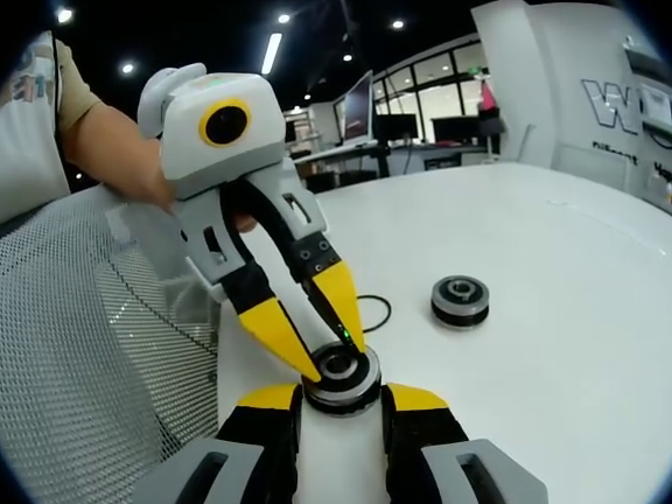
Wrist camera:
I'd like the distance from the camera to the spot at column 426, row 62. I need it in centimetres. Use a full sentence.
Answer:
The range from the camera to the spot at column 426, row 62 is 273.1 centimetres.
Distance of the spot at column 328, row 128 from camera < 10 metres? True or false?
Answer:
True.
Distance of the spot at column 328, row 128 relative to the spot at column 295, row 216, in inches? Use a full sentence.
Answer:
The spot at column 295, row 216 and the spot at column 328, row 128 sit about 200.0 inches from each other.
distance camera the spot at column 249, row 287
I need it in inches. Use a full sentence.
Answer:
The range from the camera to the spot at column 249, row 287 is 4.6 inches.
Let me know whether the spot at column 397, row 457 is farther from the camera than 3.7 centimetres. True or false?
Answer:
True.
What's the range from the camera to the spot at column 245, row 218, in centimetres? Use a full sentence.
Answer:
Measured from the camera, the spot at column 245, row 218 is 17.8 centimetres away.
